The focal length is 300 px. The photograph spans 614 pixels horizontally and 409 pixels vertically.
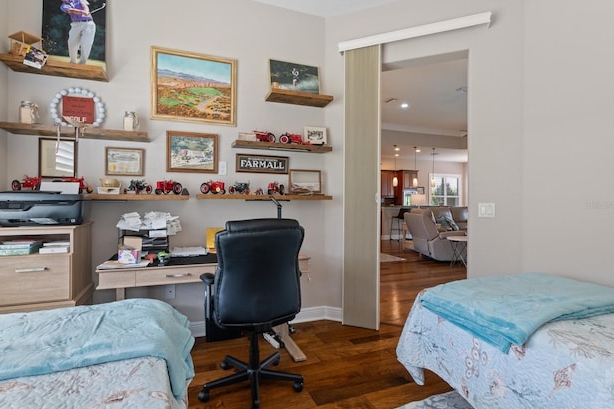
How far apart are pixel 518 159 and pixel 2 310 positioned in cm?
361

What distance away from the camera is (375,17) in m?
2.78

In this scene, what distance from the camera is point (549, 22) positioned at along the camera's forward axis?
2153mm

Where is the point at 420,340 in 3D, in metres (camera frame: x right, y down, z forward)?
(0.60, 0.71, 1.58)

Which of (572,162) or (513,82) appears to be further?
(513,82)

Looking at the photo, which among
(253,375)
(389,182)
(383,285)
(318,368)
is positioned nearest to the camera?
(253,375)

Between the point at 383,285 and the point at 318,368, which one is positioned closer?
the point at 318,368

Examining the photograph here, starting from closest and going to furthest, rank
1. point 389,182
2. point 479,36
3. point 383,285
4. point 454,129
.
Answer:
point 479,36 → point 383,285 → point 454,129 → point 389,182

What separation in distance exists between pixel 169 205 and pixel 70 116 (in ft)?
3.07

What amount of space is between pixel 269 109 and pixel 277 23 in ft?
2.69

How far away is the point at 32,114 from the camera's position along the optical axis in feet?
6.69

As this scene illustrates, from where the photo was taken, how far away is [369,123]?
2.76 metres

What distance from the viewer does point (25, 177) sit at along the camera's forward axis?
2.07 metres

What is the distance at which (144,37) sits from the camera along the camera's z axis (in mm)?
2409

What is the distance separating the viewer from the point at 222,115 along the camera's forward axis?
2.63 metres

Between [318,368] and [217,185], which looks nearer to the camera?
[318,368]

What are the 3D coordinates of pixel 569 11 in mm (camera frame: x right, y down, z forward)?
(1751, -1289, 2030)

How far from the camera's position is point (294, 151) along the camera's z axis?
112 inches

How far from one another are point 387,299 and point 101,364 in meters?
3.25

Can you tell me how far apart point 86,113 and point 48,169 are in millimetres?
491

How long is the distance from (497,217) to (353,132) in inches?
54.8

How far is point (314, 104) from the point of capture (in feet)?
9.42

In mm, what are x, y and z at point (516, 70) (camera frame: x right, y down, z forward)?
(1626, -1042, 2354)
